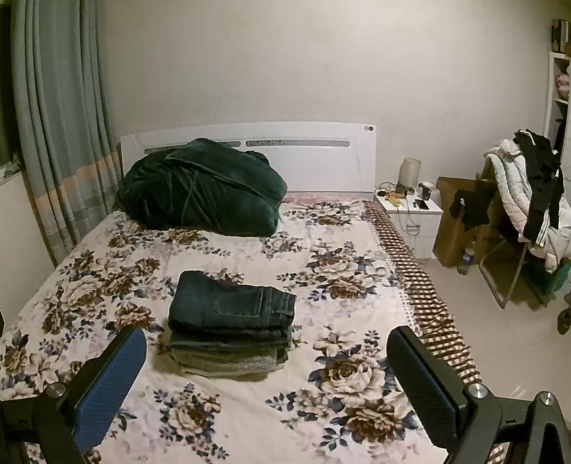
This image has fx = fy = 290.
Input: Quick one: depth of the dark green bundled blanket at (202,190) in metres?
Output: Estimated at 1.77 meters.
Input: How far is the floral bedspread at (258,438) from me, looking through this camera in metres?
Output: About 0.66 meters.
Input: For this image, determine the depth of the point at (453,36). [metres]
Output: That's 1.70 meters.
